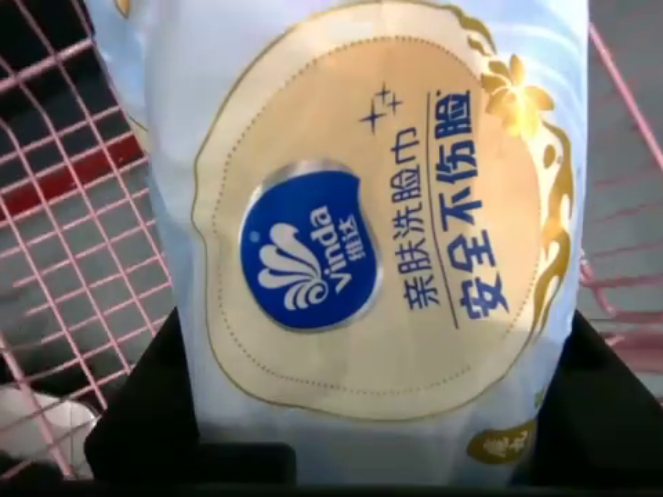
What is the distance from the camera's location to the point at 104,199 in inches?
35.35

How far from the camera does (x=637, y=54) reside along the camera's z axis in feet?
3.638

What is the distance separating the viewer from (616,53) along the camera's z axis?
109.8 centimetres

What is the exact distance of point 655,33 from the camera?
111.0 cm

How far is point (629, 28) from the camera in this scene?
1.105 metres
